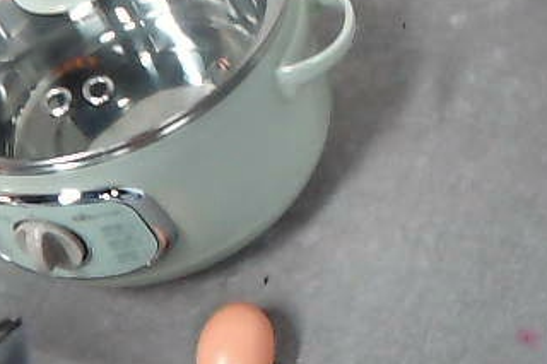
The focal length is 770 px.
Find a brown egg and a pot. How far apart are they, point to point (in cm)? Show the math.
Brown egg: at (236, 346), depth ≈ 41.4 cm
Pot: at (115, 89), depth ≈ 53.6 cm
Gap in the image plane ≈ 18.2 cm
Depth gap = 53.6 - 41.4 = 12.2 cm
Total distance = sqrt(gap in the image plane^2 + depth gap^2) = sqrt(18.2^2 + 12.2^2) = 21.9 cm
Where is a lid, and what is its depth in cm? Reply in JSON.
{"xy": [103, 23], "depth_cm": 51.0}
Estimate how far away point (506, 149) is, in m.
0.50
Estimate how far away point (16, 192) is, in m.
0.39
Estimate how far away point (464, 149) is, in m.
0.51
